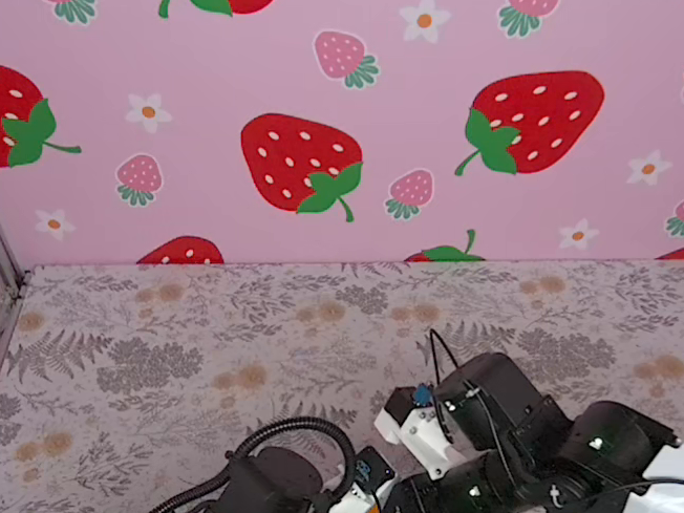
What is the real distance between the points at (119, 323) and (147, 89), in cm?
35.3
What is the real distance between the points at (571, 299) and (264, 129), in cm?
53.9
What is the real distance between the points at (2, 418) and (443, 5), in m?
0.801
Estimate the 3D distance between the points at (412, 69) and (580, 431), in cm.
63.4
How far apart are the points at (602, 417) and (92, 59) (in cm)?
78.0
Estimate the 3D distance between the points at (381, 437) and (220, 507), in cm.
18.8
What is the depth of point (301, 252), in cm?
124.4
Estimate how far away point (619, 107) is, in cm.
105.0
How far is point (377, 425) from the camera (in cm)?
72.0
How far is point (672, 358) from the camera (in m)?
1.133
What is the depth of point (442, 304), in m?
1.202
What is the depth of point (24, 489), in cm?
99.5
